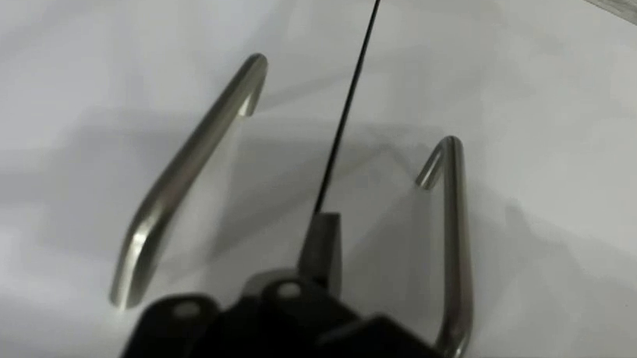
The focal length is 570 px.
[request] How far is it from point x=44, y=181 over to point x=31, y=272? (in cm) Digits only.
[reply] 3.2
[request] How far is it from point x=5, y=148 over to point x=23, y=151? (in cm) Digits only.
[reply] 0.4
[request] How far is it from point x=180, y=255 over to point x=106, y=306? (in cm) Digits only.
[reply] 2.5
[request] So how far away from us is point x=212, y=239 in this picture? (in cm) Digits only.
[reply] 17.5
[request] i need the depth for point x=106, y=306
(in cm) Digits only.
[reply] 14.7
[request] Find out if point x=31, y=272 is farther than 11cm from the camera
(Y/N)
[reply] Y
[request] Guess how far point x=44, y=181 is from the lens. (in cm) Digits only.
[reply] 17.0
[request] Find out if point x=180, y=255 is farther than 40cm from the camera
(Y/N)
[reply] N
